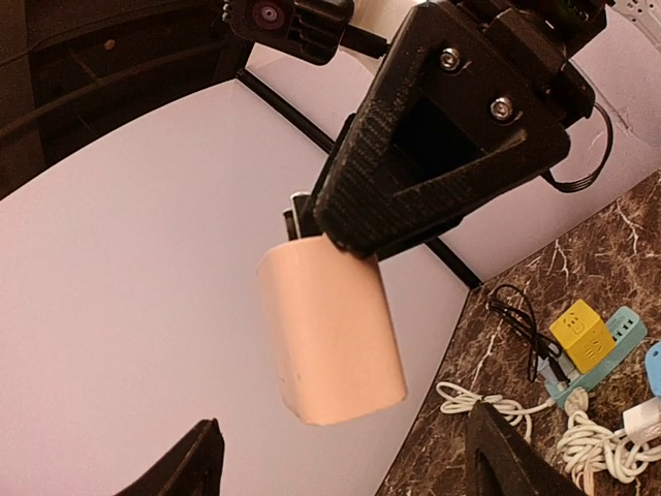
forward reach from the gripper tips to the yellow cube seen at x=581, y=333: 0.204 metres.
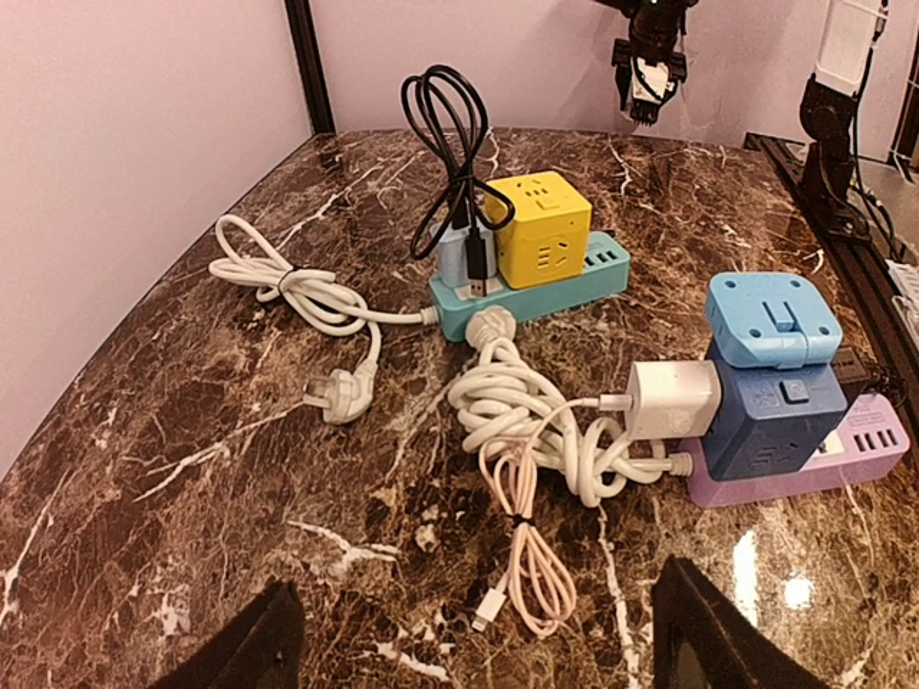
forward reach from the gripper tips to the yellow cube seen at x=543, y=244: 0.263 metres.
